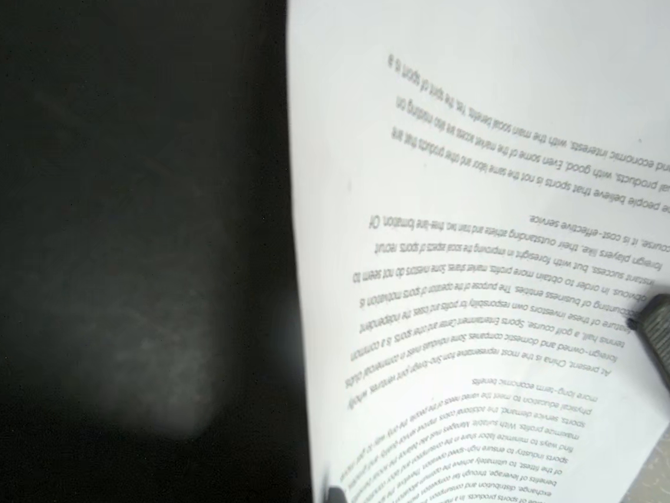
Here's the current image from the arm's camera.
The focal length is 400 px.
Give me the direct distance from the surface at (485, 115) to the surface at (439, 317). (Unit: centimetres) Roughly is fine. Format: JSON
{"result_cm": 6}

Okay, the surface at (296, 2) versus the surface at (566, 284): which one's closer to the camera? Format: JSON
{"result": "surface at (296, 2)"}

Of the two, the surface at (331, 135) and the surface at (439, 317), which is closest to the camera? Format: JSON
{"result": "surface at (331, 135)"}

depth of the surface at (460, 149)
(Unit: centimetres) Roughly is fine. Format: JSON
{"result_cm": 11}

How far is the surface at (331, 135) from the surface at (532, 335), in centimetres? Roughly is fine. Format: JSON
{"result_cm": 12}

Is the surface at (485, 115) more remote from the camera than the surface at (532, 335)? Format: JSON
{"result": false}

